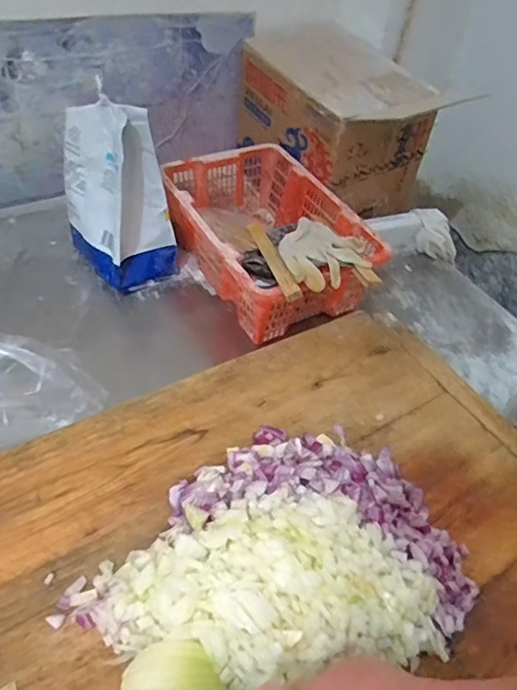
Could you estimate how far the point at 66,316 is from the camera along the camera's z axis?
0.81 m

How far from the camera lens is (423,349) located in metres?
0.76

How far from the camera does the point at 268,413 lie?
0.66 m

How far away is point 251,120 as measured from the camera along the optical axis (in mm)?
1071

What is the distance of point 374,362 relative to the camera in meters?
0.73

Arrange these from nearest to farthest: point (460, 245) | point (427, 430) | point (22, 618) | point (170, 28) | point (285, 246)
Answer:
point (22, 618), point (427, 430), point (285, 246), point (170, 28), point (460, 245)

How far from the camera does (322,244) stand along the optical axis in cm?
75.8

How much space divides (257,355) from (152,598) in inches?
13.05

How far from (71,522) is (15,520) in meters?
0.05

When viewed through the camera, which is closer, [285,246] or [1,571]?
[1,571]

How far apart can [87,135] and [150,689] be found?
0.73 m

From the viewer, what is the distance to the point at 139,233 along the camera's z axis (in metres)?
0.84

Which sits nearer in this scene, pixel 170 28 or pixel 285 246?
pixel 285 246

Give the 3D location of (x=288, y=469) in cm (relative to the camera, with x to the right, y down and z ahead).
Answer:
(3.2, 13.2, 56.5)

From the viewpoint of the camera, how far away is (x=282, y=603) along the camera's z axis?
18.55 inches

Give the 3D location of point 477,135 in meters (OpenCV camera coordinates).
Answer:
(0.486, -0.464, 1.180)

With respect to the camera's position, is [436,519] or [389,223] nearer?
[436,519]

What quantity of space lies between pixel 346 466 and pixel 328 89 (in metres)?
0.66

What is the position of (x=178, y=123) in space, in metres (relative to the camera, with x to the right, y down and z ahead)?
(-0.160, -0.444, 1.071)

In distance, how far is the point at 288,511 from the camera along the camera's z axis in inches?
20.58

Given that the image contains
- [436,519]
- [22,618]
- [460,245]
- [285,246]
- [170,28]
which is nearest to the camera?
[22,618]

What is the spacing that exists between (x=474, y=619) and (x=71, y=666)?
376mm

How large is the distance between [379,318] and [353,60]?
532 mm
